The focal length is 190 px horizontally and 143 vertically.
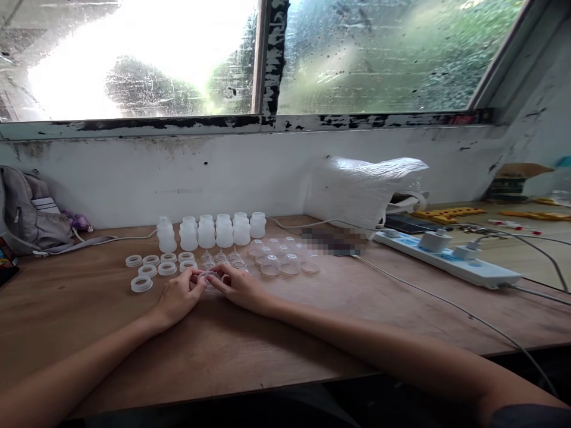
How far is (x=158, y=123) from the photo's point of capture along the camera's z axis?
50.7cm

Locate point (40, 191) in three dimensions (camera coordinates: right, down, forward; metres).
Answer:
(-0.729, -0.099, 0.343)

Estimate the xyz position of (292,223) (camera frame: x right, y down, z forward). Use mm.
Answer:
(24, 47, 793)

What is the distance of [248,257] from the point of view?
503mm

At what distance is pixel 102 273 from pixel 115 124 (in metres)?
0.607

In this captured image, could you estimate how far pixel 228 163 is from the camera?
2.167 feet

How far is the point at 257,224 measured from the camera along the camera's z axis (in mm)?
607

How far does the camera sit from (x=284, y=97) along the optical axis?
162.11 inches

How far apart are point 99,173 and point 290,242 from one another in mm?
671

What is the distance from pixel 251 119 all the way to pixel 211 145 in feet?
0.605

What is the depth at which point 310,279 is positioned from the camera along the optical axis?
0.470 metres

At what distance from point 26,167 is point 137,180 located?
35.5 cm

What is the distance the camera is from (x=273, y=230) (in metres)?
0.706

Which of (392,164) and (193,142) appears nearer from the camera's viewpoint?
(193,142)

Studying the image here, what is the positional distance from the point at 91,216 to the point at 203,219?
0.463 meters

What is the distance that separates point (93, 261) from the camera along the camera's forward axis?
13.89 inches

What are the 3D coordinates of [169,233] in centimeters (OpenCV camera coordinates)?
(-29.1, 7.1, 43.6)

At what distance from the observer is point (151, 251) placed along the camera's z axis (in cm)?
43.8

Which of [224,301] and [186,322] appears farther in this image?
[224,301]

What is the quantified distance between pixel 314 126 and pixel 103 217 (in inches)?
36.77

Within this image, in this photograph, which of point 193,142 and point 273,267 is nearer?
point 273,267
